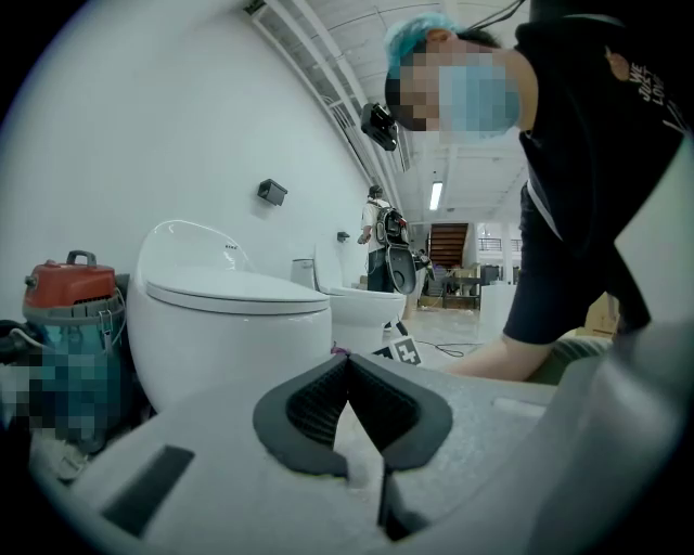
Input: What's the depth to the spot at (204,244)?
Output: From where the picture was taken, the spot at (204,244) is about 0.452 metres away.
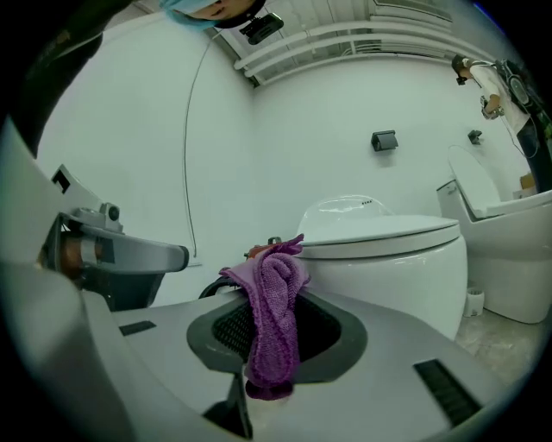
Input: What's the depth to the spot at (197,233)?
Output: From where the picture was taken, the spot at (197,233) is about 0.613 metres away.
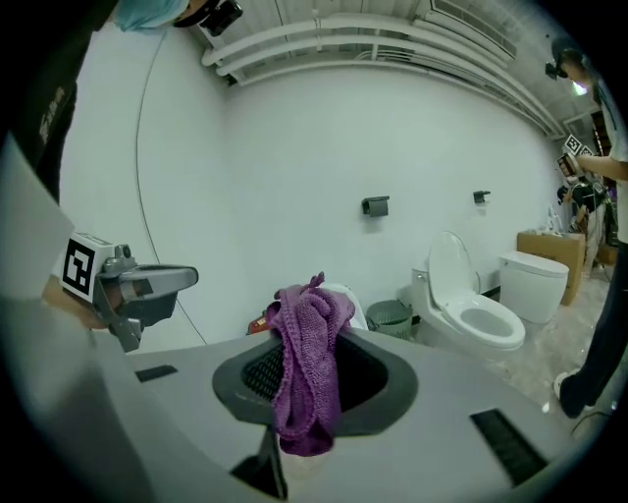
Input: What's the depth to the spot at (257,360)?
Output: From where the picture was taken, the spot at (257,360) is about 0.060 metres away.
